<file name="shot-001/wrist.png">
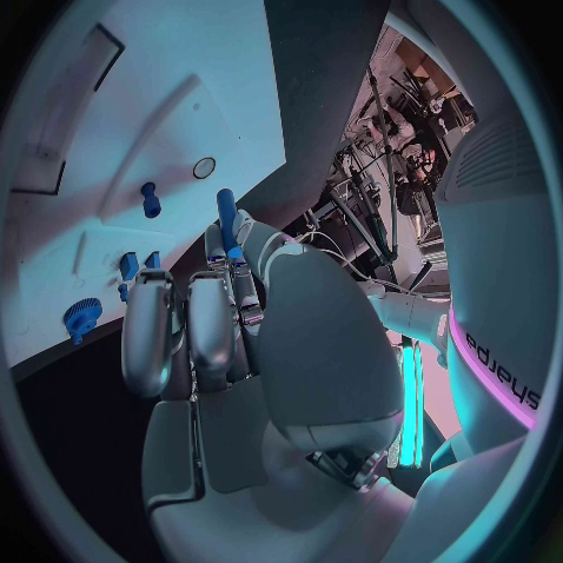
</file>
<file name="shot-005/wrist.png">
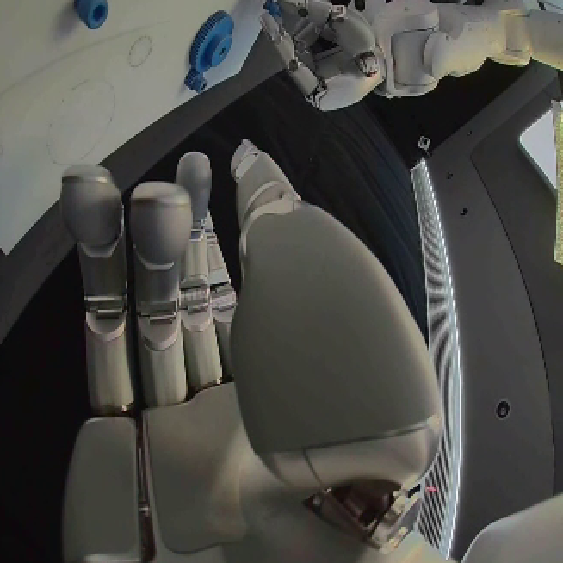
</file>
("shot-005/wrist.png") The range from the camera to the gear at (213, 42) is 0.173 metres.
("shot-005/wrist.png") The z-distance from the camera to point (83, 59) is 0.078 metres.
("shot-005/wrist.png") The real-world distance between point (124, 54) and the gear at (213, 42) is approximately 0.103 metres.
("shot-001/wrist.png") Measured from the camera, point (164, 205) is 0.117 metres away.
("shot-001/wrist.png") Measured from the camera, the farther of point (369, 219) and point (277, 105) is point (369, 219).
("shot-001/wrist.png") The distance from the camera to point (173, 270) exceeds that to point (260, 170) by 0.070 metres.
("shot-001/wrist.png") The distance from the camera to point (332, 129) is 0.196 metres.
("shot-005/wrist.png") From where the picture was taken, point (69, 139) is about 0.111 metres away.
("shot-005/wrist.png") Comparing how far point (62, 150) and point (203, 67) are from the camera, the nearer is point (62, 150).
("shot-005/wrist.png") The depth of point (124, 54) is 0.106 metres.
